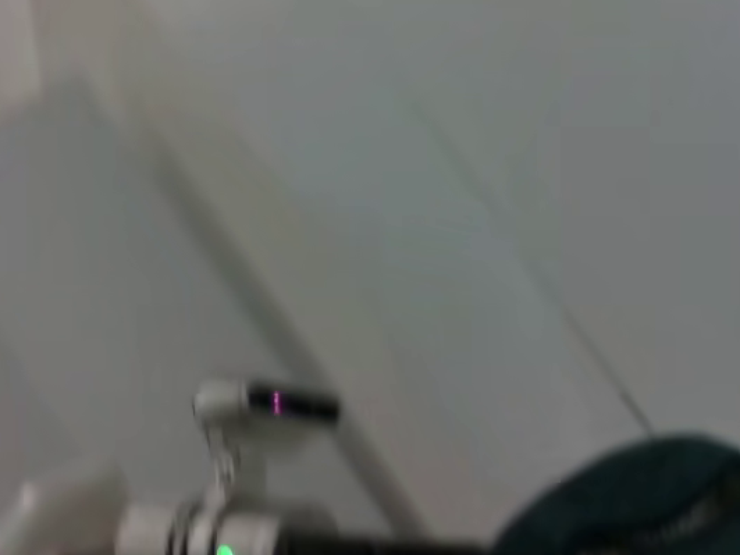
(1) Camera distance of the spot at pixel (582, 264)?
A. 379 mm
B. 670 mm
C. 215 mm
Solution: B. 670 mm
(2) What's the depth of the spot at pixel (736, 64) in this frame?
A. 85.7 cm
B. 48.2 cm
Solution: B. 48.2 cm
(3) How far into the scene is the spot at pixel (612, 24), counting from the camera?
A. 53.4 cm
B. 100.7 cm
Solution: A. 53.4 cm
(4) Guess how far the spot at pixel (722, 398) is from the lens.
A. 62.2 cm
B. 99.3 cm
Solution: A. 62.2 cm
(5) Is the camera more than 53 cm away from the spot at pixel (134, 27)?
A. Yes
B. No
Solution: A. Yes
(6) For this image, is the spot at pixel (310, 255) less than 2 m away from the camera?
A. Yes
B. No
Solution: A. Yes
